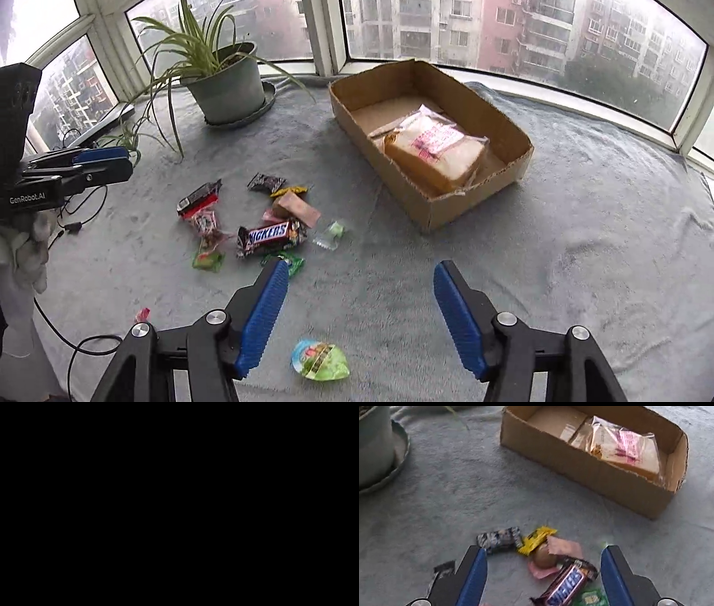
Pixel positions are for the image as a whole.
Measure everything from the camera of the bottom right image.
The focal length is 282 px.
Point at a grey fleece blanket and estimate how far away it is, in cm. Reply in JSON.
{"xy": [413, 495], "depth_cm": 32.0}
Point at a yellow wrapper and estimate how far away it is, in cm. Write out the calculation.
Location: (534, 538)
Endpoints: (519, 553), (549, 527)
Apparent size = √((549 − 519)² + (553 − 527)²) = 40 px
True size ≈ 4.5 cm
Depth = focal length × true size / apparent size = 282 × 4.5 / 40 = 31.7 cm
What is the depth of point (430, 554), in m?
0.28
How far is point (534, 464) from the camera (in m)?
0.39
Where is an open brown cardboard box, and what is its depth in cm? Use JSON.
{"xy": [546, 445], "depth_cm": 35.8}
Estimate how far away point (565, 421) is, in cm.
46.2
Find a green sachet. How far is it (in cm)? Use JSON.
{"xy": [589, 602], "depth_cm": 26.9}
